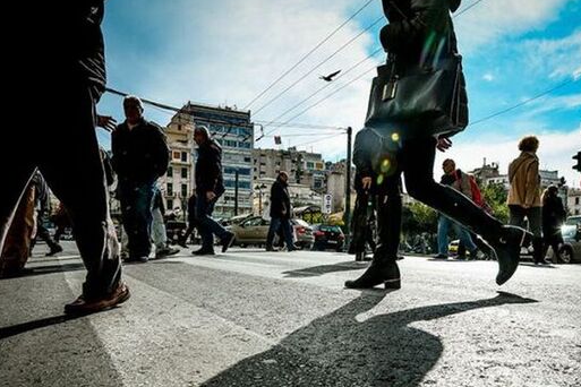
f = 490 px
**Question:** Could you work out the distance between the sneaker @ (99, 302) and the dark trousers @ (8, 181)?
Options: 0.80 metres | 0.55 metres
**Answer:** 0.55 metres

